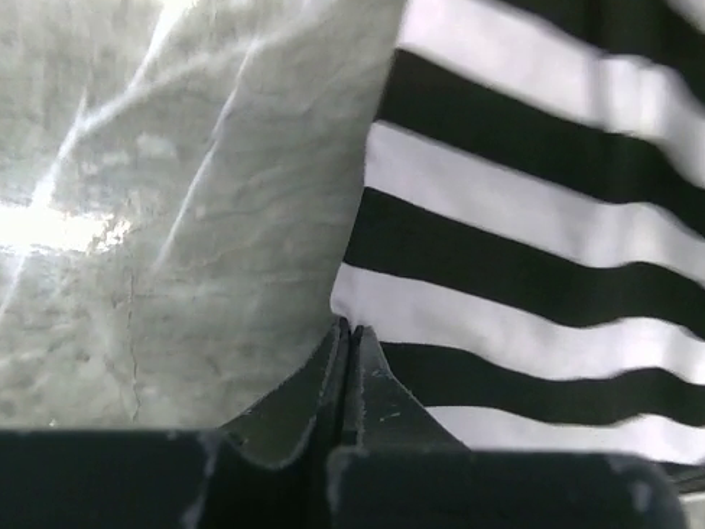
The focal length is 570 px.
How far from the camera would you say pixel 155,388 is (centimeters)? Depth: 15.7 centimeters.
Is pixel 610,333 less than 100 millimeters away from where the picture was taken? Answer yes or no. no
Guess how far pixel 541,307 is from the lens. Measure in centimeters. Around 17.4 centimeters.
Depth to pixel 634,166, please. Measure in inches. Its depth is about 6.6 inches.
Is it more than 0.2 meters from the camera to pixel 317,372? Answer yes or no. no
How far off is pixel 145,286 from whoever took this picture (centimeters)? 14.8 centimeters or so.
